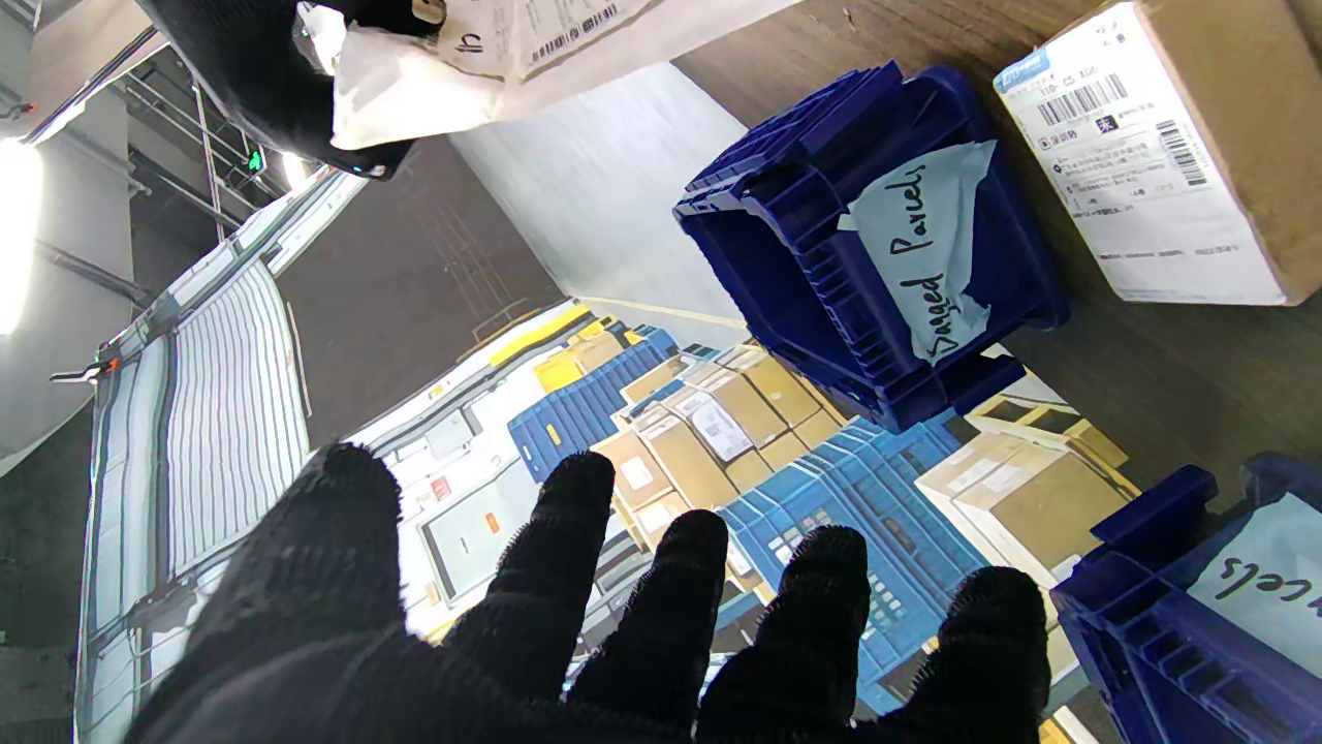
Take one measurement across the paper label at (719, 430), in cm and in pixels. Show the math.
Physical size ~ 6.6 cm
Edges: (700, 407), (739, 454)
Size in the image = sqrt((739 - 700)**2 + (454 - 407)**2) = 61 px
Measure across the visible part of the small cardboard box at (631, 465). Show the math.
Physical size ~ 8.3 cm
Edges: (614, 435), (650, 500)
Size in the image = sqrt((650 - 614)**2 + (500 - 435)**2) = 74 px
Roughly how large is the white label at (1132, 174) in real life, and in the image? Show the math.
Physical size ~ 12.5 cm
Edges: (1060, 37), (1199, 302)
Size in the image = sqrt((1199 - 1060)**2 + (302 - 37)**2) = 299 px
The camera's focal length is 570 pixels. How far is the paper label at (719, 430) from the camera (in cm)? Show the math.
Distance from the camera = focal length * physical size / size in the image = 570 * 6.6 / 61 = 61.7 cm
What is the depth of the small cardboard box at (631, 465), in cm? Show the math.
Distance from the camera = focal length * physical size / size in the image = 570 * 8.3 / 74 = 63.9 cm
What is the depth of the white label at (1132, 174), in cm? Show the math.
Distance from the camera = focal length * physical size / size in the image = 570 * 12.5 / 299 = 23.8 cm
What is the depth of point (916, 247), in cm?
35.7
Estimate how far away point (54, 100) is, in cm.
133.1
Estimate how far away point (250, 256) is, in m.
1.002
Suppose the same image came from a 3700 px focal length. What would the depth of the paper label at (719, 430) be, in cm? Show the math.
Distance from the camera = focal length * physical size / size in the image = 3700 * 6.6 / 61 = 400.3 cm
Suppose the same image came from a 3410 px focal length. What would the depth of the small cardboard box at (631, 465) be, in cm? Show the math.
Distance from the camera = focal length * physical size / size in the image = 3410 * 8.3 / 74 = 382.5 cm
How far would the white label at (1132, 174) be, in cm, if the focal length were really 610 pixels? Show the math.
Distance from the camera = focal length * physical size / size in the image = 610 * 12.5 / 299 = 25.5 cm
